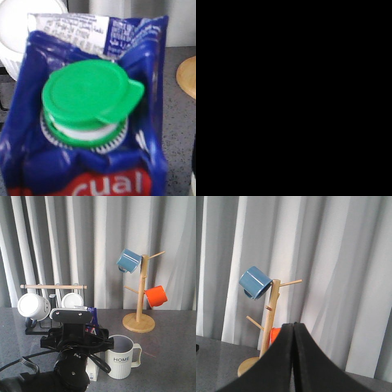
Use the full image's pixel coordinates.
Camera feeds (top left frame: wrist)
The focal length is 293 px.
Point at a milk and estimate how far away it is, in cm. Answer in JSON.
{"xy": [81, 180], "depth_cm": 8.3}
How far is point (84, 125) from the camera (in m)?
0.08
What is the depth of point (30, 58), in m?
0.10
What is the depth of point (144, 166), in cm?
8.4
